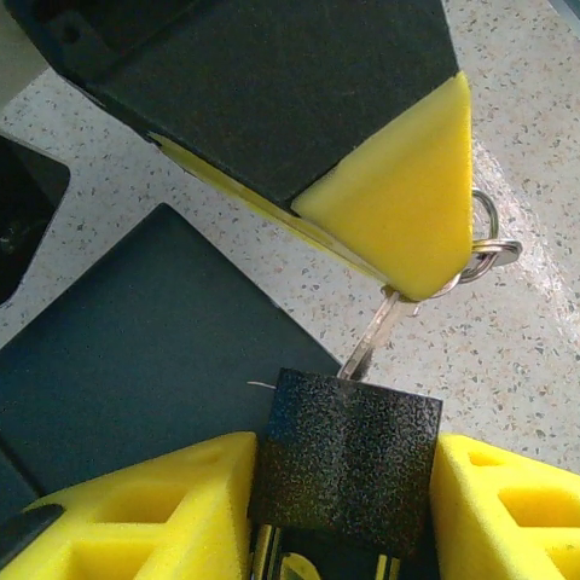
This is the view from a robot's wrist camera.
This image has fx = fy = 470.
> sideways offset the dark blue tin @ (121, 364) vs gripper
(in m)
left by 0.049 m
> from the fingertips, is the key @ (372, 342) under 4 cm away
yep
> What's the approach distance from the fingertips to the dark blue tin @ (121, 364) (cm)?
1.7 cm
